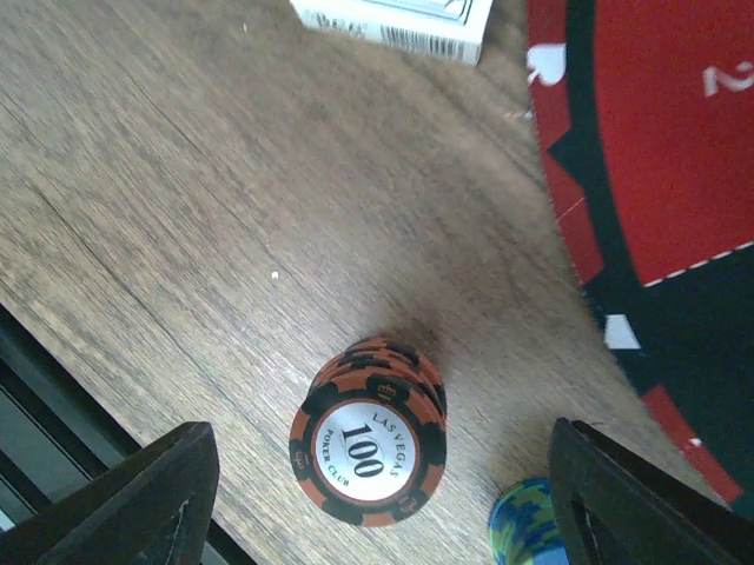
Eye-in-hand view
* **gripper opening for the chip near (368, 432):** 3.9cm
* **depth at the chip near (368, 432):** 11.3cm
